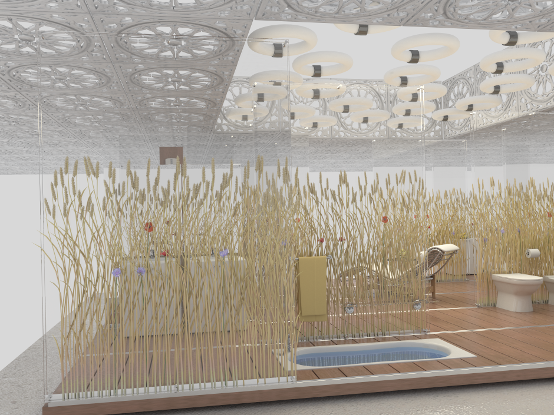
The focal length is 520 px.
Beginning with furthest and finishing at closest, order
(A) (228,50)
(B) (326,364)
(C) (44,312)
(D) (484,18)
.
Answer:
1. (B) (326,364)
2. (D) (484,18)
3. (A) (228,50)
4. (C) (44,312)

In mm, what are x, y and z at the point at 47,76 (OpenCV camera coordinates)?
(-1608, -917, 3656)

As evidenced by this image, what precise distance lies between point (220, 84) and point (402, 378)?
266 centimetres

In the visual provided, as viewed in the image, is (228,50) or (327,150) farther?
(327,150)

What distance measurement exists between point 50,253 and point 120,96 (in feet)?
3.97

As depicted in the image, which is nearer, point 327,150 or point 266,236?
point 266,236

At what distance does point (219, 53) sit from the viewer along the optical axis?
388 centimetres

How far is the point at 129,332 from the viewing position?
3.72 metres

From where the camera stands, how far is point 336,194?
17.4 ft

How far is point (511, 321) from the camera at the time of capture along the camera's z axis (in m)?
6.00

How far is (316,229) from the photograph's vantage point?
207 inches

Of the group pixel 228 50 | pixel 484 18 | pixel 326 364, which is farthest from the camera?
pixel 326 364

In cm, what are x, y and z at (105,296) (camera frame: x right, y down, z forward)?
(-122, 64, 369)

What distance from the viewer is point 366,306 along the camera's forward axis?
534 cm

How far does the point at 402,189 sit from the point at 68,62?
3390 millimetres

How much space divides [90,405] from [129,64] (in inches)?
96.6

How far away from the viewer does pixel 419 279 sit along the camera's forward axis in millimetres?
5451

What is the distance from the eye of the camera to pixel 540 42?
805 cm

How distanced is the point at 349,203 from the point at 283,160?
1579mm

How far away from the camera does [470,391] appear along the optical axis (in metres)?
4.16

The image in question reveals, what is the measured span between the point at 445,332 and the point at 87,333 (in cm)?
364

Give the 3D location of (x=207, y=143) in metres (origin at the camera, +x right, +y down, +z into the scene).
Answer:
(-0.51, -0.47, 3.85)
